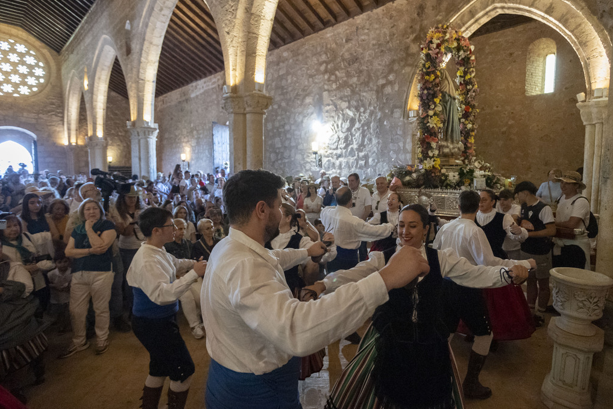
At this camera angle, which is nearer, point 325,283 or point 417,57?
point 325,283

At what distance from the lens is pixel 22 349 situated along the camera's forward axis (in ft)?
10.3

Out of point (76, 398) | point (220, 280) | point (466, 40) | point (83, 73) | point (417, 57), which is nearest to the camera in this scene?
point (220, 280)

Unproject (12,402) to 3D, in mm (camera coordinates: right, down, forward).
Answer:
(-1659, 1123, 2062)

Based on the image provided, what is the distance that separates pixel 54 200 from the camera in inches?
182

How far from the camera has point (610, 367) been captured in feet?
7.92

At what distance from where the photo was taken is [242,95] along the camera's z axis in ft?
23.4

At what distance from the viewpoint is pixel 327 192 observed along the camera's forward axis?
8.10 meters

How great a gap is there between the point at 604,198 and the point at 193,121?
19.6 metres

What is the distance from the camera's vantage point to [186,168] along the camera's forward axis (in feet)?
67.8

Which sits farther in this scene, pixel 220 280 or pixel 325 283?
pixel 325 283

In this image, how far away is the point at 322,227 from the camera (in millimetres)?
4351

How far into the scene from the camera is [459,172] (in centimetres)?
684

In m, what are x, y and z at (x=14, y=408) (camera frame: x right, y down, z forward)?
(-1.63, 1.15, 2.04)

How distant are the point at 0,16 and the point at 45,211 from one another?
21690 mm

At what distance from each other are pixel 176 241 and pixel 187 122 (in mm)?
17426

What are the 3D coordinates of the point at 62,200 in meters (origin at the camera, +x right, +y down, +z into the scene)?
(-3.15, -0.05, 4.66)

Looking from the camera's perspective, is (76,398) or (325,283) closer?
(325,283)

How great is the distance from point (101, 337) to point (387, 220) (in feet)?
11.7

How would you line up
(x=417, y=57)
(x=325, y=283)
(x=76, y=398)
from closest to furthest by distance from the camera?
(x=325, y=283), (x=76, y=398), (x=417, y=57)

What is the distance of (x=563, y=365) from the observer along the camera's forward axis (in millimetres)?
2532

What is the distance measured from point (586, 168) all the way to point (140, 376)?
961 centimetres

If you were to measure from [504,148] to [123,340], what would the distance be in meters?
13.1
